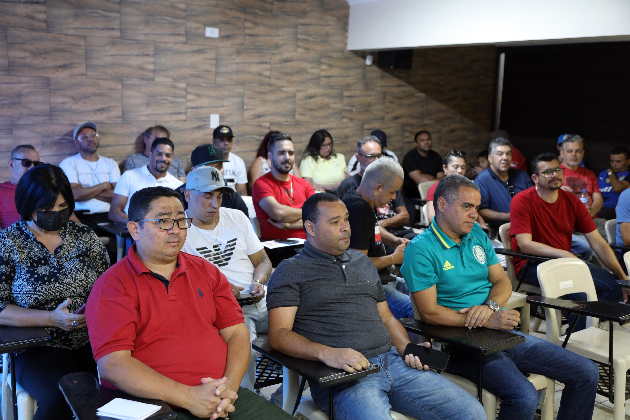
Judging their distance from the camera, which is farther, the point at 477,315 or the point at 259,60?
the point at 259,60

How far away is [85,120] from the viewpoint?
5332 mm

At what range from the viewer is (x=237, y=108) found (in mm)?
6254

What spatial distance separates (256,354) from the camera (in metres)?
2.62

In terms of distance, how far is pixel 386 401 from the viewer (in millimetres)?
2055

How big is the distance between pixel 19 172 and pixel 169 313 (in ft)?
9.95

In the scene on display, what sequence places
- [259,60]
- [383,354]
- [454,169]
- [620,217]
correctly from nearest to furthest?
1. [383,354]
2. [620,217]
3. [454,169]
4. [259,60]

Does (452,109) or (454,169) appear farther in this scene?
(452,109)

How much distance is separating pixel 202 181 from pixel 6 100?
3094 mm

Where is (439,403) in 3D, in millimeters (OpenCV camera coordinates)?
(466, 727, 2074)

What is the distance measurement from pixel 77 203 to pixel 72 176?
253 millimetres

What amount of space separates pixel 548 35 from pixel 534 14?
25cm

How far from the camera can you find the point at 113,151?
5512mm

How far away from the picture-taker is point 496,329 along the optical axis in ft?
7.81

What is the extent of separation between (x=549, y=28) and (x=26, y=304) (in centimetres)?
462

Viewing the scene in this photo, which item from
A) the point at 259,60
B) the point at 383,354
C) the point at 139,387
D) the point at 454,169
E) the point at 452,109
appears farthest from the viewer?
the point at 452,109

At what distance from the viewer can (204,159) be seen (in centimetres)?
411

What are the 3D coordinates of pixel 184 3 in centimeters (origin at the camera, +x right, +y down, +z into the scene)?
(-136, -216, 578)

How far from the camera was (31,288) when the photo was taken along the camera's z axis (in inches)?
88.0

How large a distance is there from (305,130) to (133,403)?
5420mm

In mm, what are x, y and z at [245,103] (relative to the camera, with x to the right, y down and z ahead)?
(-793, -1209, 6309)

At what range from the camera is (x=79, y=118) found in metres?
5.30

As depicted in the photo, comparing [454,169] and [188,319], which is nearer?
[188,319]
